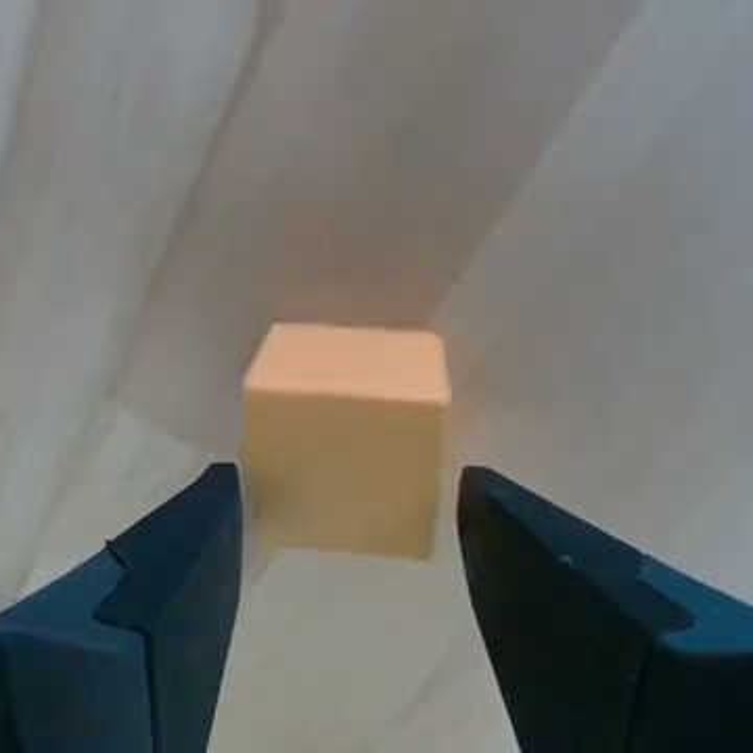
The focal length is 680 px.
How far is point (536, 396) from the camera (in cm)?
12.4
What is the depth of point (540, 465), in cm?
13.0
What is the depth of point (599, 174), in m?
0.108
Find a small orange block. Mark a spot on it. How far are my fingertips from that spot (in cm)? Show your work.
Where the fingertips would meet: pixel (353, 502), depth ≈ 11.0 cm
Small orange block: pixel (344, 436), depth ≈ 10.0 cm
Ahead = object depth - fingertip depth = 10.0 - 11.0 = -1.0 cm
Right of the fingertips ≈ -0.2 cm
Down from the fingertips ≈ -1.1 cm
Total distance = √(ahead² + right² + down²) = √((-1.0)² + (-0.2)² + (-1.1)²) = 1.5 cm
